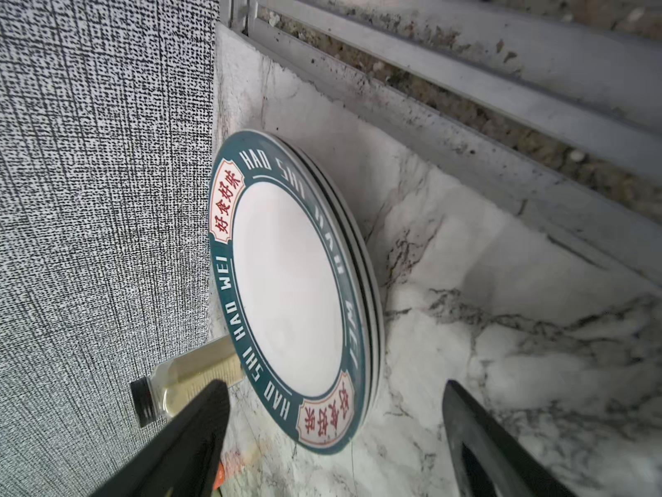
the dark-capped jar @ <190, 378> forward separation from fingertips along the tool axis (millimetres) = 132
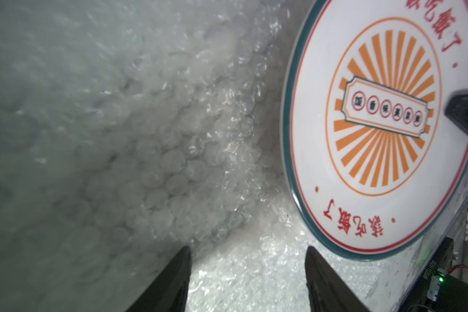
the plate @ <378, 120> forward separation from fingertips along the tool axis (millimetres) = 54
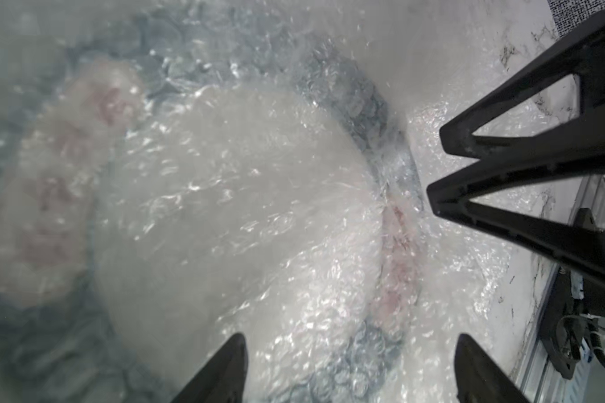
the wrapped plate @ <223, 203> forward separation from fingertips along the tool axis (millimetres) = 50
